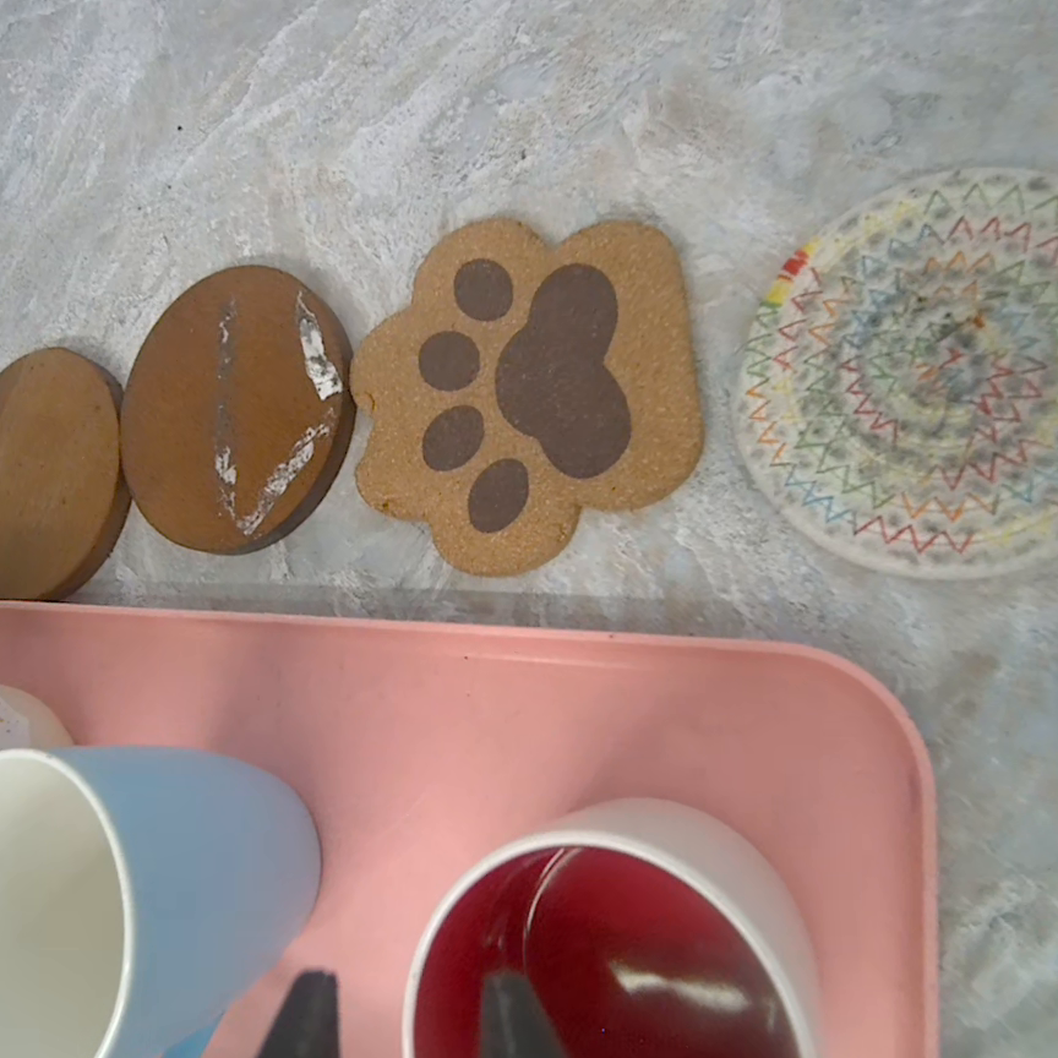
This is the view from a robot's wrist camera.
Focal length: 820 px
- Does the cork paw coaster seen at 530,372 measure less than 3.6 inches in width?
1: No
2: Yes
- 1
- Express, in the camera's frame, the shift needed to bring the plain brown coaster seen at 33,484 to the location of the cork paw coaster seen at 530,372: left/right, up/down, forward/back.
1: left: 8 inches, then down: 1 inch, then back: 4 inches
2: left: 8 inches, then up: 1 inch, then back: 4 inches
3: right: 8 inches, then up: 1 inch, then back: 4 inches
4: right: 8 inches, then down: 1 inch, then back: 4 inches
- 3
